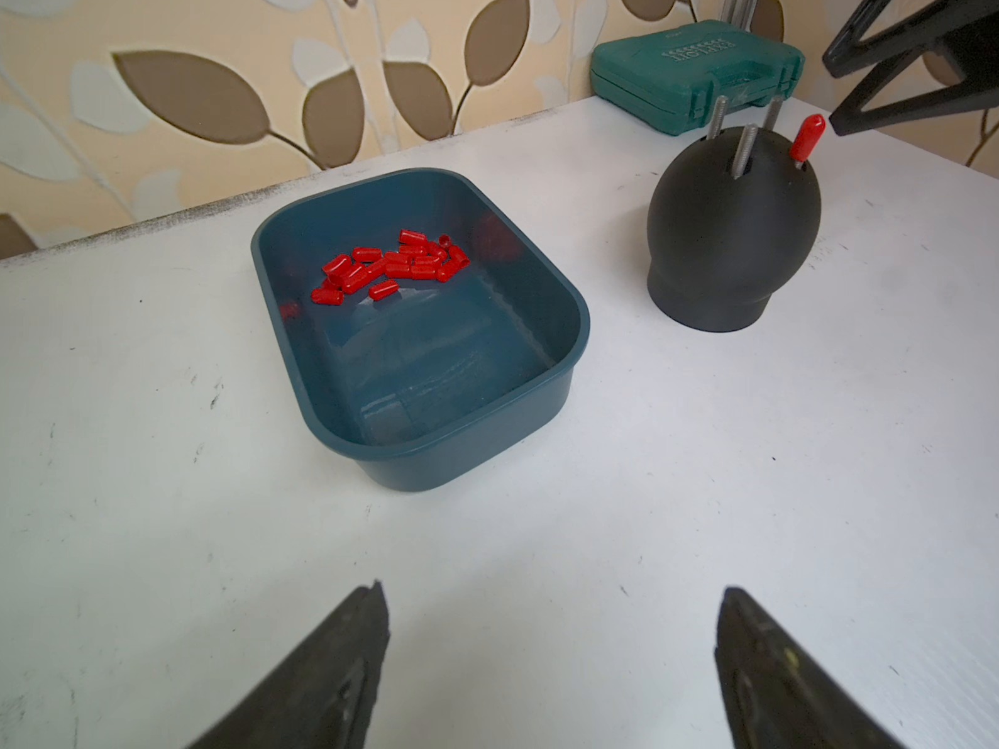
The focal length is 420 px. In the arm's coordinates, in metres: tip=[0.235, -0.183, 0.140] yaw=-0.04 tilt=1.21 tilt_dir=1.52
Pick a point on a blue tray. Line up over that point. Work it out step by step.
Blue tray: at (428, 375)
Where the gripper would land: (544, 696)
Gap right in the image ≈ -0.085 m
Gap up in the image ≈ 0.176 m
Image right, in the arm's axes = (cos(yaw), sin(yaw)) = (cos(-0.04), sin(-0.04)) = (0.999, -0.040)
Image up, in the arm's axes = (-sin(yaw), cos(yaw)) = (0.040, 0.999)
Move = gap right * image right + gap up * image up = -0.085 * (0.999, -0.040) + 0.176 * (0.040, 0.999) = (-0.078, 0.179) m
Target = tip + move = (0.235, -0.183) + (-0.078, 0.179) = (0.157, -0.004) m
Length of the move = sqrt((-0.078)^2 + 0.179^2) = 0.195 m
Already lined up (within 0.02 m)? 0.195 >= 0.02, so no
